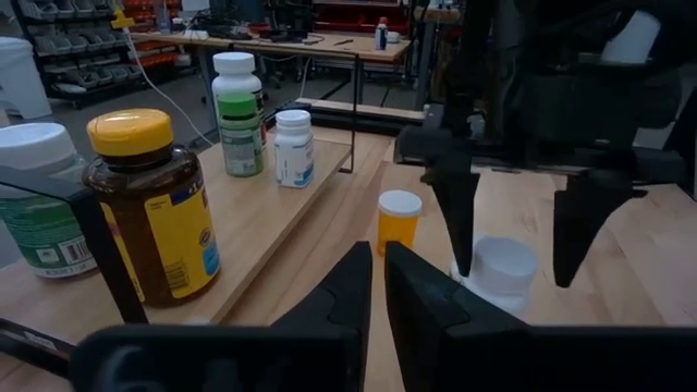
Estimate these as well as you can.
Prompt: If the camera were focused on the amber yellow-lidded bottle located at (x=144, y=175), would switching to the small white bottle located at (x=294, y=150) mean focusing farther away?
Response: yes

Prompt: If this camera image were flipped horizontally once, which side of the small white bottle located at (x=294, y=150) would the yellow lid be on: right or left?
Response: right

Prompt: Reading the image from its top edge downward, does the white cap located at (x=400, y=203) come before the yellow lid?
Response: no

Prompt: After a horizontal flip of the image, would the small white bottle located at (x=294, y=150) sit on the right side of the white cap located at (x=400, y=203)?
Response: yes

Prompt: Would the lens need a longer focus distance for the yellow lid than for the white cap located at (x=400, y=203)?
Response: no

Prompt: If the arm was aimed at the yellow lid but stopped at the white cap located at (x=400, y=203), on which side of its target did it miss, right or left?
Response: right

